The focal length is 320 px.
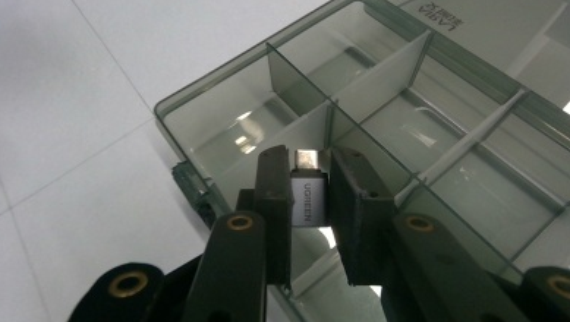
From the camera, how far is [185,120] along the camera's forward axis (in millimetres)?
155

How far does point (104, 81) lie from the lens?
0.686ft

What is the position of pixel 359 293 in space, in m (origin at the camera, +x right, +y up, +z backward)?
(0.033, -0.058, -0.140)

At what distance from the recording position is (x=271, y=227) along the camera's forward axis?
7.8 centimetres

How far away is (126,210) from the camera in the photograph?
167 millimetres

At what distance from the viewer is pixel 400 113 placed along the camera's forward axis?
0.590 feet

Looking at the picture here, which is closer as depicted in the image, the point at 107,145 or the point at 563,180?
the point at 563,180

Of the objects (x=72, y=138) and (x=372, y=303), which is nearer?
(x=372, y=303)

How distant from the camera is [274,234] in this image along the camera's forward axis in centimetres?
7.8

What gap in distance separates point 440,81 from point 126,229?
0.632 feet

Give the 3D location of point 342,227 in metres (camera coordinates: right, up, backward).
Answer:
(0.015, -0.018, -0.085)

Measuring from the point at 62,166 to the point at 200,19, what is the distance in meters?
0.135

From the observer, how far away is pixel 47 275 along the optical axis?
0.505 ft

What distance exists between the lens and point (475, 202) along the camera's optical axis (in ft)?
0.508

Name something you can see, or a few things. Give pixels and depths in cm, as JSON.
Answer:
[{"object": "small silver adapter", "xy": [306, 195], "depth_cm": 9.7}, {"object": "divided box", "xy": [211, 104], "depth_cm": 16.0}]

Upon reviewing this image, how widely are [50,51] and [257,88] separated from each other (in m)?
0.167

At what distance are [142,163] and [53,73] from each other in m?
0.108

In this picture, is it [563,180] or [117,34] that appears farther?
[117,34]
